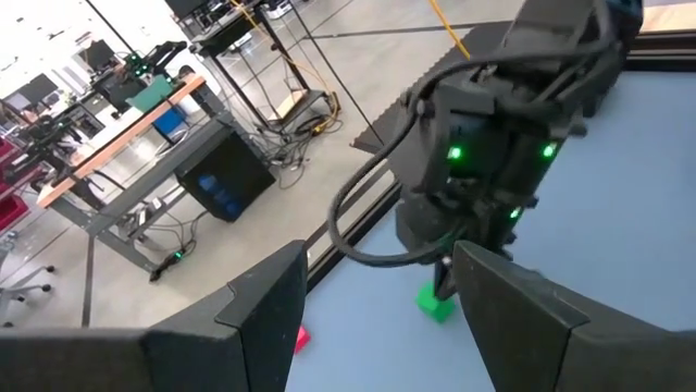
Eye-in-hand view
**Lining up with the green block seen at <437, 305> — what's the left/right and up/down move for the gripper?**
0.087m to the right, then 0.192m down

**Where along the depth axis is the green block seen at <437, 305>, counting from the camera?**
About 0.396m

